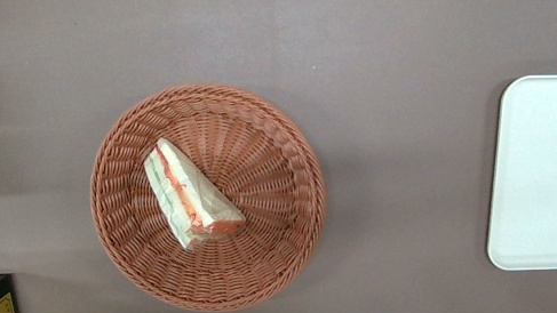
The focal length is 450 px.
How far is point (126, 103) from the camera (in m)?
0.575
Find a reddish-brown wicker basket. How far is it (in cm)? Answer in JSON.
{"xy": [244, 143], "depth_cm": 57.2}
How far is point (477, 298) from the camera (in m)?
0.639
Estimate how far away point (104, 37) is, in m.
0.556
